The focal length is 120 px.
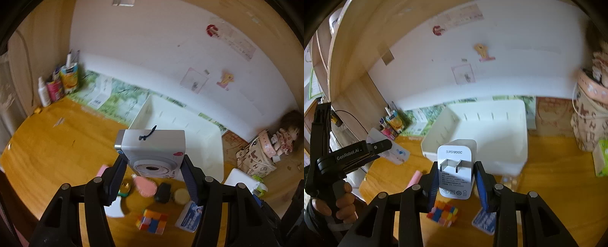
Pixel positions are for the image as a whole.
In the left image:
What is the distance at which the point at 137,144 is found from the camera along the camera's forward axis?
8.5 cm

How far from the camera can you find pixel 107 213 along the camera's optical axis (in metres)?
0.203

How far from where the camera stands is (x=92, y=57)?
0.362 m

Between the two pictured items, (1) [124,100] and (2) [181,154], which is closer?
(2) [181,154]

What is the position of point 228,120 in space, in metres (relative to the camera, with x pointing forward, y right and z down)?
(0.393, 0.303, -0.025)

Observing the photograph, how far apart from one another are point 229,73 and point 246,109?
0.164 m

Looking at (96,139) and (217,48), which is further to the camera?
(96,139)

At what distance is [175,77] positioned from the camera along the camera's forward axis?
35.2cm

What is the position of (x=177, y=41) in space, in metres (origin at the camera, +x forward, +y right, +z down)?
(0.268, 0.072, -0.249)

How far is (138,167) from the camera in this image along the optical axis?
0.108 meters

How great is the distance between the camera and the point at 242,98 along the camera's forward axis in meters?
0.315

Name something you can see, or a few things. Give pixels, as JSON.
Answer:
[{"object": "bench", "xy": [47, 152]}]

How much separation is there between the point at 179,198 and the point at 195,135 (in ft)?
0.911

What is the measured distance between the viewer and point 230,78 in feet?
0.941

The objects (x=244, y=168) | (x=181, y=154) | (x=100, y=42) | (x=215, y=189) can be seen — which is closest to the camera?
(x=215, y=189)

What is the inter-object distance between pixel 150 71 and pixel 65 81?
35.3cm

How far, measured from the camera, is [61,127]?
1.038 feet

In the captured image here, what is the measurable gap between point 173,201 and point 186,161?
26.5 cm
